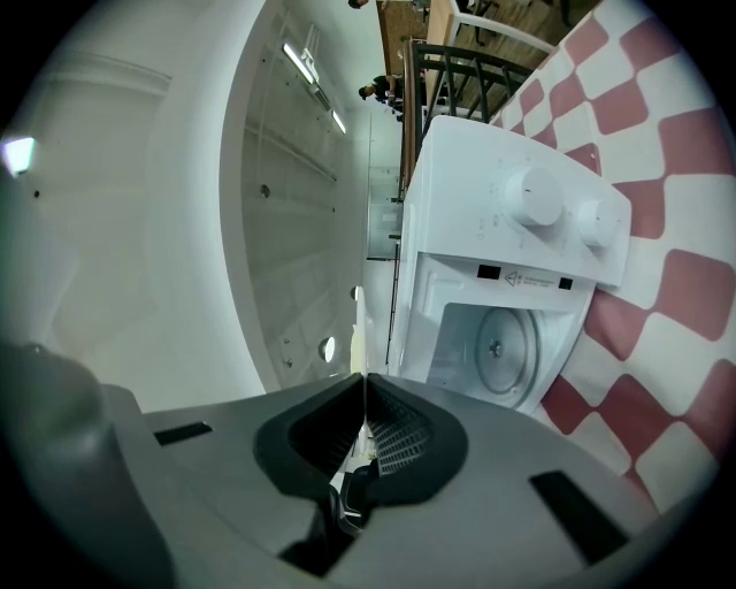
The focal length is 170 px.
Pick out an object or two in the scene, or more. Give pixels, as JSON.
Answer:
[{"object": "plate", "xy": [360, 329]}]

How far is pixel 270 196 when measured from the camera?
278.4 cm

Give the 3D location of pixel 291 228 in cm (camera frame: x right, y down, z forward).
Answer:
(-177.2, -141.9, 363.3)

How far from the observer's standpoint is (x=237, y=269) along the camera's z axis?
1086mm

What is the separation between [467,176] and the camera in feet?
0.297

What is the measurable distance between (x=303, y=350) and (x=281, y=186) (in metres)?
3.955

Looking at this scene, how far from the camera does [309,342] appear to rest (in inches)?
189.09

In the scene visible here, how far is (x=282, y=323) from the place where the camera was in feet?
11.701

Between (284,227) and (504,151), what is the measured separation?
4016 millimetres

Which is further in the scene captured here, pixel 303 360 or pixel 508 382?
pixel 303 360

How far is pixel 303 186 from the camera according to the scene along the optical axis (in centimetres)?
375.0

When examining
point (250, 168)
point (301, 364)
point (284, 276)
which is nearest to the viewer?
point (250, 168)

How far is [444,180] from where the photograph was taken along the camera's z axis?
0.094 meters

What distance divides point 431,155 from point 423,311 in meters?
0.125

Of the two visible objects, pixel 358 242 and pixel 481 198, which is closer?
pixel 481 198

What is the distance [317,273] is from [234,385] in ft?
12.865

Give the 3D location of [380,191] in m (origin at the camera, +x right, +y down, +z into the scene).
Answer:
(0.382, -3.554, 5.720)

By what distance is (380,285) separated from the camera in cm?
667.4
